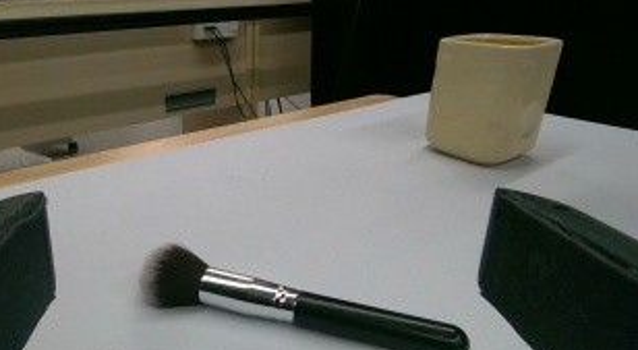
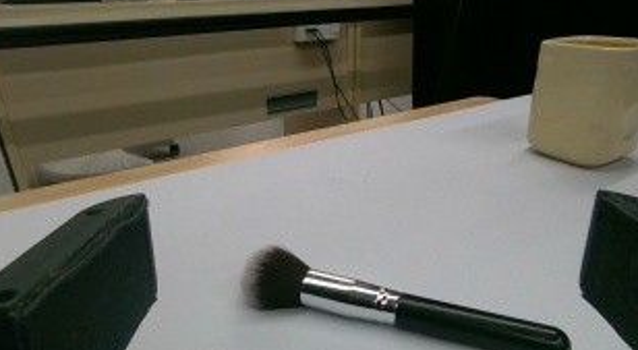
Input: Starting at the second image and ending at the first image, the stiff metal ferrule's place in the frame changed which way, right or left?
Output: left
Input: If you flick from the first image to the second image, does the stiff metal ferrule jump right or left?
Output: right
